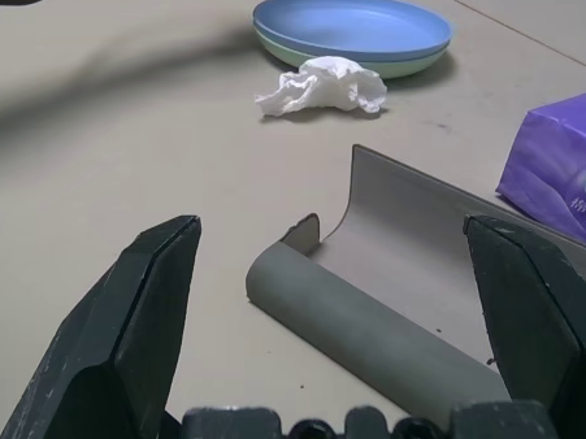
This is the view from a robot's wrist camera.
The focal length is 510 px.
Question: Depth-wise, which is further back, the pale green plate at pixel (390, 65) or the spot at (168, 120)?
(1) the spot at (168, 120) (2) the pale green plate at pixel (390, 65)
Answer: 2

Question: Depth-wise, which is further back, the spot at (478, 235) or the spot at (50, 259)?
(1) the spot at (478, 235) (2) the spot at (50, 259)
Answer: 2

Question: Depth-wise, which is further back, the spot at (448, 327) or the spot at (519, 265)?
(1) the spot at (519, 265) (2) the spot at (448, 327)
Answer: 2

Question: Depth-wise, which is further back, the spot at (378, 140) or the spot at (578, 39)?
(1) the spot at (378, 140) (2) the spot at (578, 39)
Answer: 2

